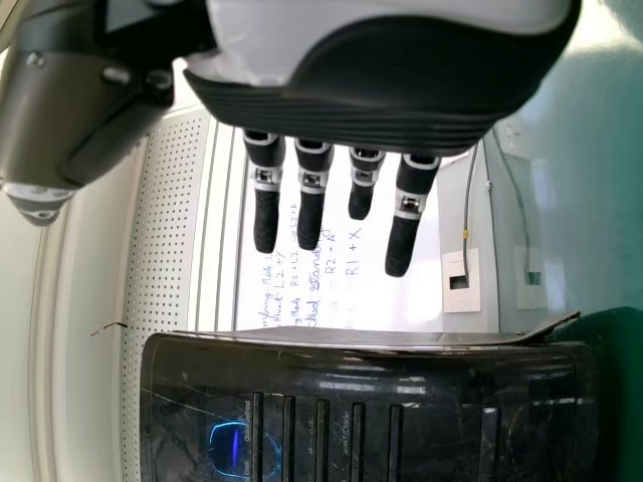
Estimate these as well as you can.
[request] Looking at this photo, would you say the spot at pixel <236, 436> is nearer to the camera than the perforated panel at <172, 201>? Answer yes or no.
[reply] yes
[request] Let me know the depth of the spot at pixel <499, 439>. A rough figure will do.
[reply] 0.13 metres
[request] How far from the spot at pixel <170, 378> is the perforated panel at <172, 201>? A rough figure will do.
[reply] 0.96 metres
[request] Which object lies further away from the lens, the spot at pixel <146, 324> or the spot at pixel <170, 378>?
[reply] the spot at pixel <146, 324>
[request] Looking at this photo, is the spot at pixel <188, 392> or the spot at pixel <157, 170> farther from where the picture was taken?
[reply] the spot at pixel <157, 170>
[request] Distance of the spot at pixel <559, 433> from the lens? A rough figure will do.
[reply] 0.12 metres
